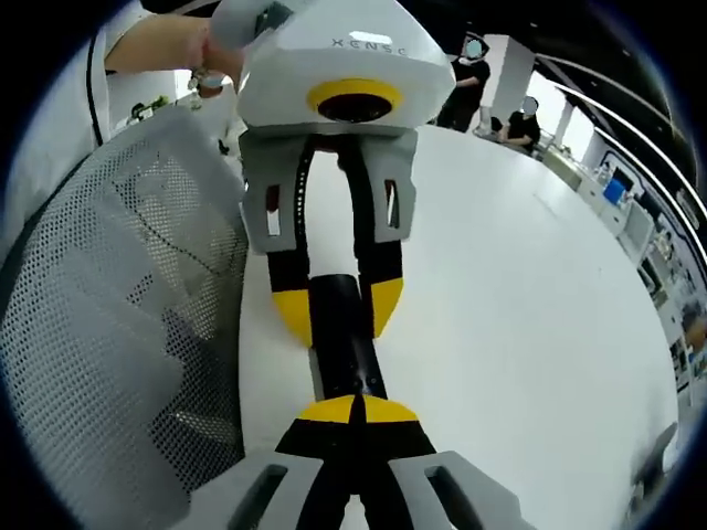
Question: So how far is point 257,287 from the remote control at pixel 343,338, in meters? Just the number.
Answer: 0.086

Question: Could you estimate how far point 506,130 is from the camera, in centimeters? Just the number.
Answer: 167.5

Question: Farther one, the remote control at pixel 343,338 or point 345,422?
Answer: remote control at pixel 343,338

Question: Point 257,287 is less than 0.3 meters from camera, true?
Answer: yes

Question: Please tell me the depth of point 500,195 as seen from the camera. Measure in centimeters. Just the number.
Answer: 35.2

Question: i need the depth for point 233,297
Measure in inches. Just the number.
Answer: 7.9

